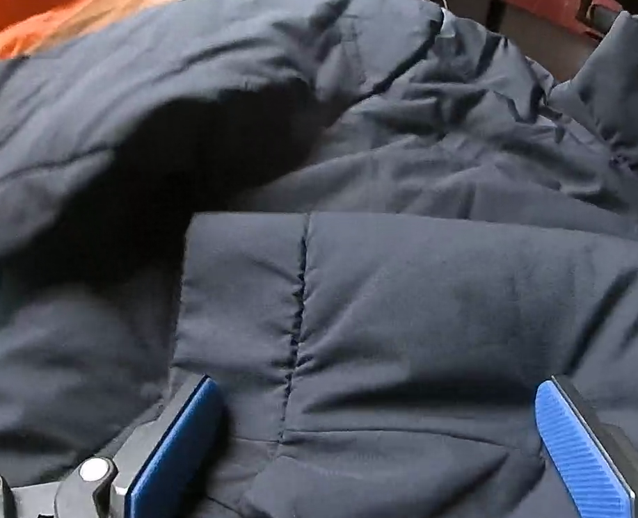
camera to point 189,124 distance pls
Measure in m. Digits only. 0.141
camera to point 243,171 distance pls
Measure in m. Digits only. 0.160
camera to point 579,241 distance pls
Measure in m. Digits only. 0.121
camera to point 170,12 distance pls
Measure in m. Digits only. 0.193
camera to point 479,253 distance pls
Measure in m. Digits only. 0.117
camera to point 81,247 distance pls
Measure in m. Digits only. 0.132
